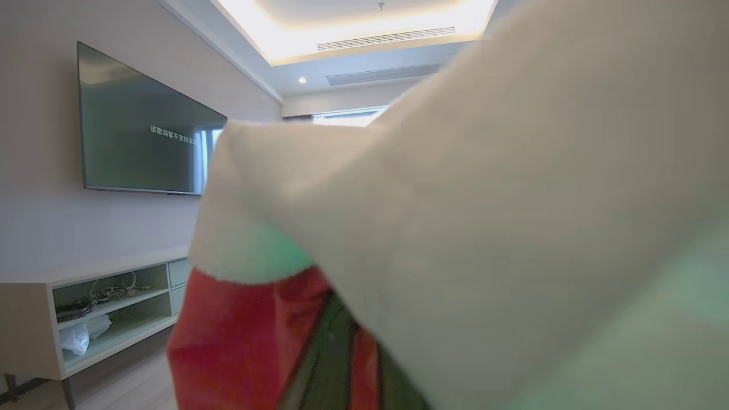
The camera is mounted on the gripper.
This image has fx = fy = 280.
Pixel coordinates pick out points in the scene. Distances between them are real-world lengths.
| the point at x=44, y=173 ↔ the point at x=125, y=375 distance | 3.1 ft |
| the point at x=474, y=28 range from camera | 8.2 ft |
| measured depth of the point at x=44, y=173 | 3.8 ft |
